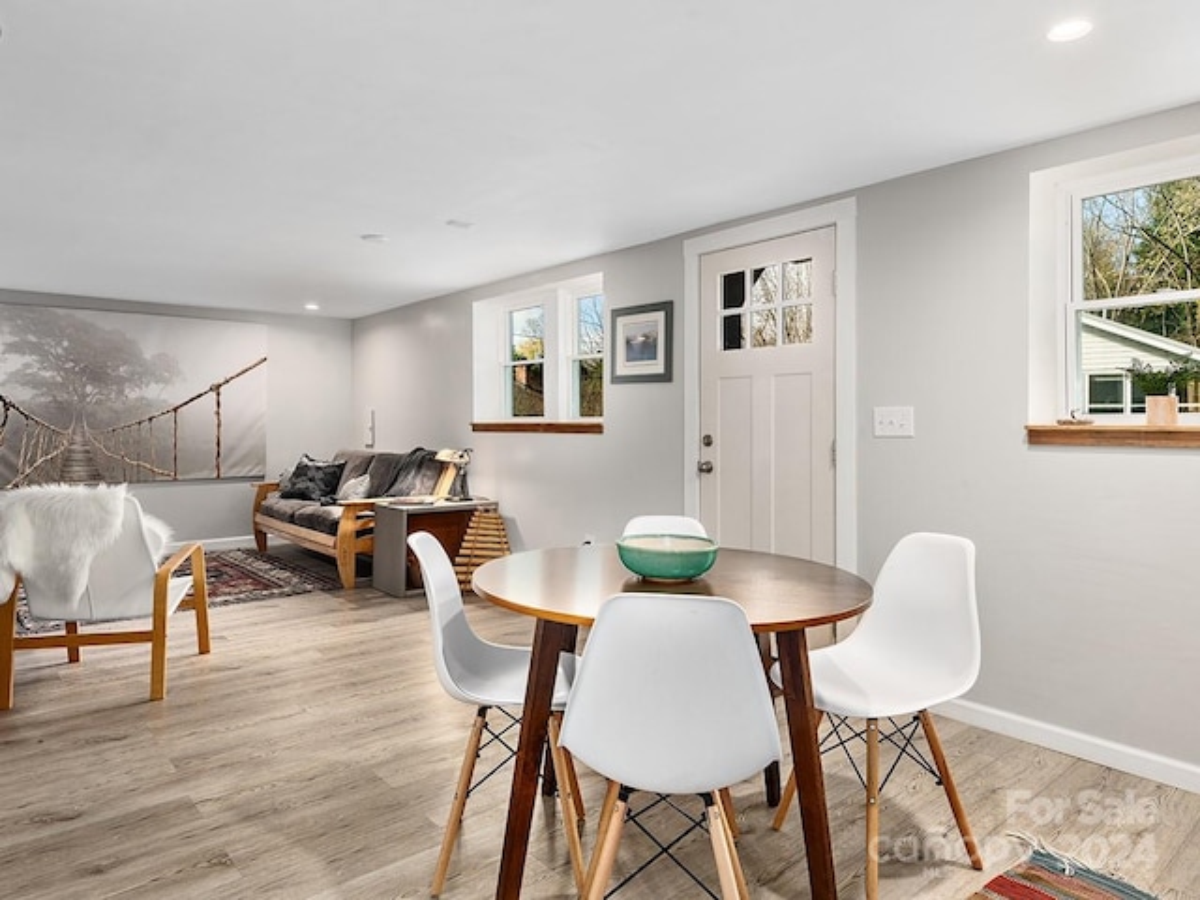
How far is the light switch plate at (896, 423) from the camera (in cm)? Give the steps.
Edges: (872, 421), (914, 421)
Actual size ~ 17.7 cm
Apparent size = 914 - 872 = 42 px
Focal length ~ 800 px
Distance from the camera = focal length * actual size / apparent size = 800 * 17.7 / 42 = 337.1 cm
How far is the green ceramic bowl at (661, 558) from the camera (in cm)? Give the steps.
Edges: (616, 550), (717, 554)
Actual size ~ 26.1 cm
Apparent size = sqrt((717 - 616)**2 + (554 - 550)**2) = 101 px
Distance from the camera = focal length * actual size / apparent size = 800 * 26.1 / 101 = 206.7 cm
